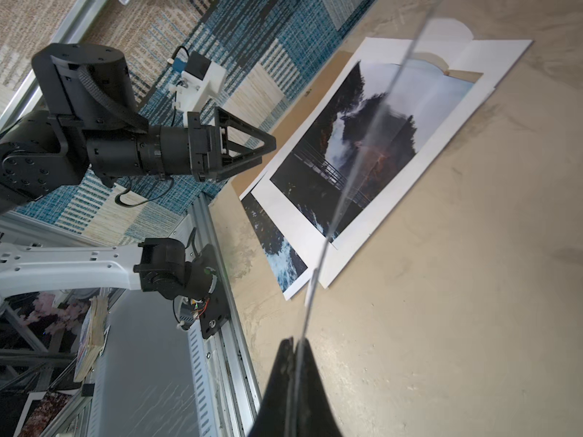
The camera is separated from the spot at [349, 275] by 34.0 centimeters.
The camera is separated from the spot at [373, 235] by 34.2 centimeters.
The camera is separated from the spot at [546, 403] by 19.3 centimeters.
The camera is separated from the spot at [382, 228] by 33.7 centimeters.
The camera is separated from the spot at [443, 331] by 25.1 centimeters.
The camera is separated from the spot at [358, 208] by 37.2 centimeters.
